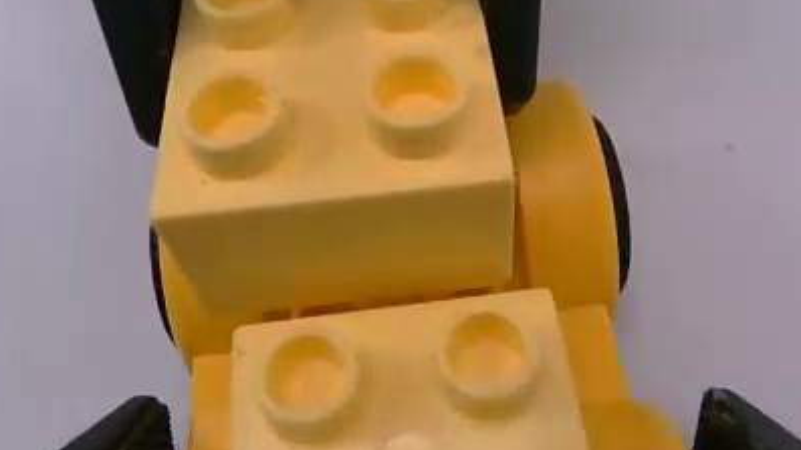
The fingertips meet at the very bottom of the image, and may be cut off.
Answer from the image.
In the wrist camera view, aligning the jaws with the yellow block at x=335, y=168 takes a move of 0.009 metres left and 0.040 metres up.
